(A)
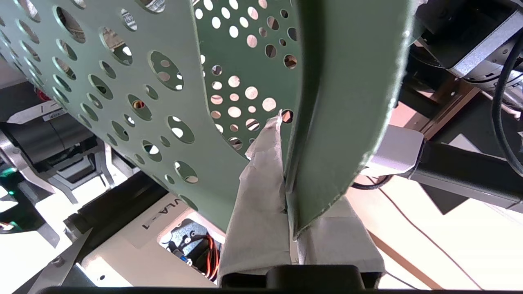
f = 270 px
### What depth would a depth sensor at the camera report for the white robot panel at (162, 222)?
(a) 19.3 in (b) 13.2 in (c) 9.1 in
(b)

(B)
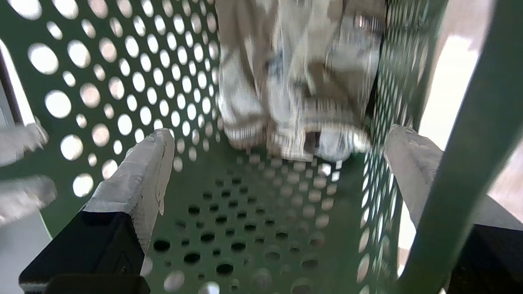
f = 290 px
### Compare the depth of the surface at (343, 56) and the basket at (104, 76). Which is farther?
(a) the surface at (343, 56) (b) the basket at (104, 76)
(a)

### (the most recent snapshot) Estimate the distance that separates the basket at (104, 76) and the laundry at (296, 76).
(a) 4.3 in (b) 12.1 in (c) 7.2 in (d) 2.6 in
(c)

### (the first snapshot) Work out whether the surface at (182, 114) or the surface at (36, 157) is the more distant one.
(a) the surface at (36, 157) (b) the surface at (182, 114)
(a)

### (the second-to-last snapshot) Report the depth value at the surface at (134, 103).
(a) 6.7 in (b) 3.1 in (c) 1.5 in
(a)

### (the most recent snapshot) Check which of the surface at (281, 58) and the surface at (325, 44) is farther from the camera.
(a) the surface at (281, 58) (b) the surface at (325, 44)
(a)

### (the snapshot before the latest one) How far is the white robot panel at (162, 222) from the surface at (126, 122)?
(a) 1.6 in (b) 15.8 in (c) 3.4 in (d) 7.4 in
(d)

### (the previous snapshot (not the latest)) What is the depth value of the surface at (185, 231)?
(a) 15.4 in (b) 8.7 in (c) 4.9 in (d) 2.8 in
(a)

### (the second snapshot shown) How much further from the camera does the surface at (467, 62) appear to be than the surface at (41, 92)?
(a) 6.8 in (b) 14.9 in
(a)

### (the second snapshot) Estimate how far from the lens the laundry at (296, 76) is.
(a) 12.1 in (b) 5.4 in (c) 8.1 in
(a)

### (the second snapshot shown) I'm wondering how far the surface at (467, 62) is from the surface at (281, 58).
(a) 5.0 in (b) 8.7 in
(b)

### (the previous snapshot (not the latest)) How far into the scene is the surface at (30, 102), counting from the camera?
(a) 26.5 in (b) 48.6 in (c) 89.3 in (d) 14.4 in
(d)

